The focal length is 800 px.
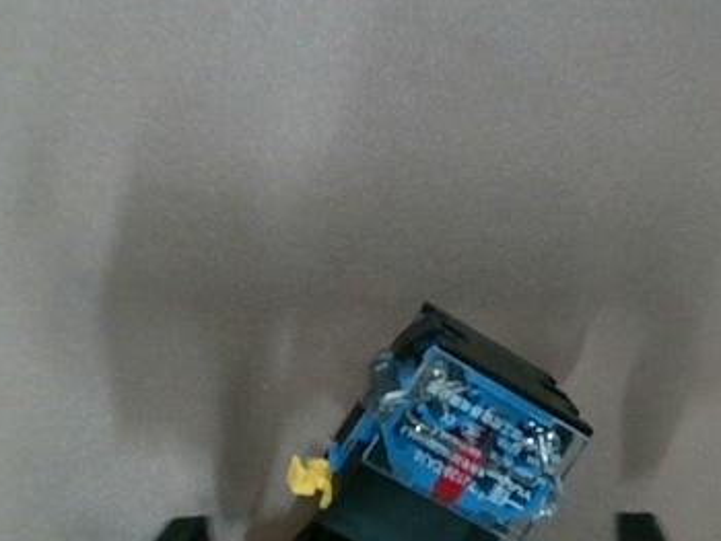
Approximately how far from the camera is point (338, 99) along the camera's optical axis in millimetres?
149

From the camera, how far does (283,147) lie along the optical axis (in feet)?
0.497

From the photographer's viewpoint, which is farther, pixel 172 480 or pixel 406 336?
pixel 172 480

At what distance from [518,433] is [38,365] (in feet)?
0.309

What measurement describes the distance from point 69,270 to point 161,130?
0.106 feet

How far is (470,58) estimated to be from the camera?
146mm

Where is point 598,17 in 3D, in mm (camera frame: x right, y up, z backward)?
(45, 48, -144)

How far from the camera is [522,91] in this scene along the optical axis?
14.8cm

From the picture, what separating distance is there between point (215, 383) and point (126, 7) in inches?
2.86

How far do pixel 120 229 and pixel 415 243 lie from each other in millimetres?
55

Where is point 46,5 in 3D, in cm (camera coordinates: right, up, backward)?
(-5.4, 4.7, -14.6)

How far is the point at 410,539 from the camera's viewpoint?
0.134m

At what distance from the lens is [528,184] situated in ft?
0.499

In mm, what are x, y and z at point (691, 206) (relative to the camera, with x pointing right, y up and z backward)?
(66, 13, -153)

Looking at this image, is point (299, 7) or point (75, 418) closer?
point (299, 7)

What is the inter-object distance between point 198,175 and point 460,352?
6.0 centimetres

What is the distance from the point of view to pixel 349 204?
0.154 m

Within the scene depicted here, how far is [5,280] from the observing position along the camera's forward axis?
0.159 metres

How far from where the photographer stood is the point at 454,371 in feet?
0.427
